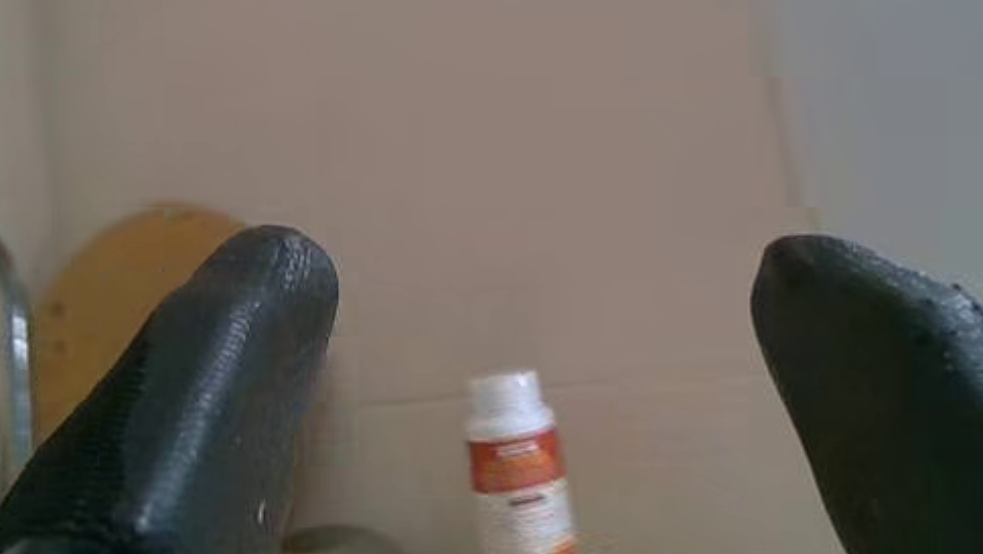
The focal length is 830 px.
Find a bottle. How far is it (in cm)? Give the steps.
Pixel: (519, 512)
Endpoints: (476, 519), (570, 504)
Span in pixels = sqrt((570 - 476)^2 + (519 - 504)^2) = 95 px
Actual span: about 4.9 cm
Distance = focal length * actual span / span in pixels = 830 * 4.9 / 95 = 42.8 cm
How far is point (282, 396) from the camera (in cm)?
8.0
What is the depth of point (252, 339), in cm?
7.3
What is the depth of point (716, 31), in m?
0.448
